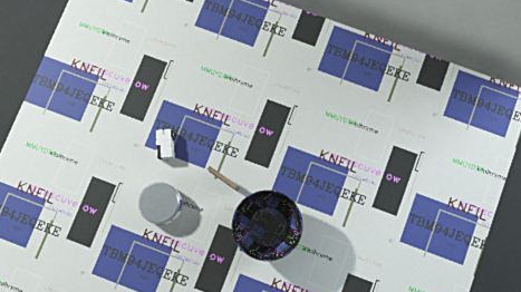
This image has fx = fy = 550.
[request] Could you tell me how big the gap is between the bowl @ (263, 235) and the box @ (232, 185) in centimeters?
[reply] roughly 3.1 cm
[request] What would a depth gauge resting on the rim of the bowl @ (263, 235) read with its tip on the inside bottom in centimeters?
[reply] roughly 7.1 cm
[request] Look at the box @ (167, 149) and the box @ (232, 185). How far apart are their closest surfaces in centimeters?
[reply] roughly 8.0 cm
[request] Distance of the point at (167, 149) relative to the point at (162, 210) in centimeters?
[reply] roughly 12.5 cm
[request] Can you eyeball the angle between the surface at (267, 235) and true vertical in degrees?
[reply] roughly 90 degrees
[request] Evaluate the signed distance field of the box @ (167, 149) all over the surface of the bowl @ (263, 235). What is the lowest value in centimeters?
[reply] roughly 17.8 cm
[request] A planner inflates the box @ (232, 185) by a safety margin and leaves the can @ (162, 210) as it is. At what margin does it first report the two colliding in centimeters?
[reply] roughly 7.6 cm
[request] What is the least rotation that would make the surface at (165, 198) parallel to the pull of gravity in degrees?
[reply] roughly 90 degrees
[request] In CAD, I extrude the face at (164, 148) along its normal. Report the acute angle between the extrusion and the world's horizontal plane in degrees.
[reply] roughly 90 degrees
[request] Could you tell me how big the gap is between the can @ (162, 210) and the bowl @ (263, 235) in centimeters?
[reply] roughly 11.7 cm
